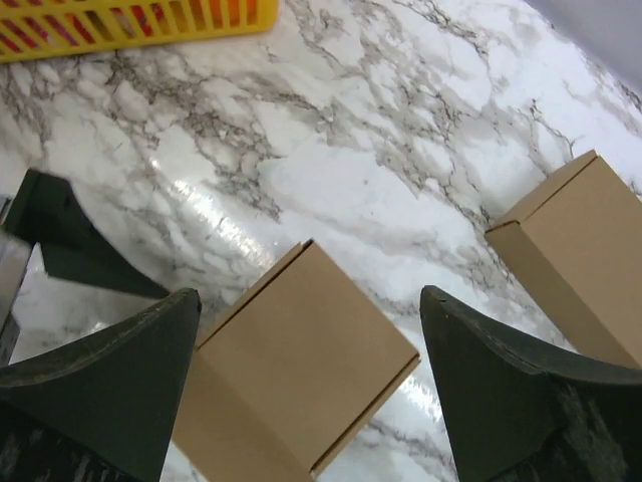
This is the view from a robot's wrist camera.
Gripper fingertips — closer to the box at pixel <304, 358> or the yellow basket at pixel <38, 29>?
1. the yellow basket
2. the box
2
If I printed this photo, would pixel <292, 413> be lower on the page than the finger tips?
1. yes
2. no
1
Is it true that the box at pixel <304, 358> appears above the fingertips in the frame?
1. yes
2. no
2
